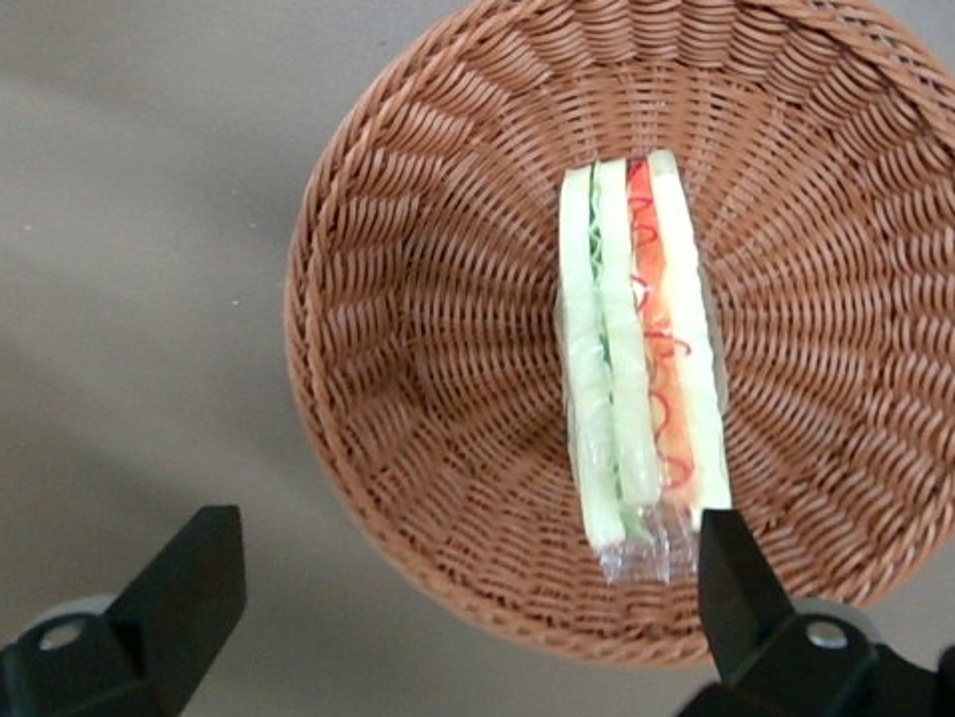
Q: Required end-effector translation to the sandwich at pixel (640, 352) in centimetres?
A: 4.9cm right, then 0.7cm up, then 10.6cm forward
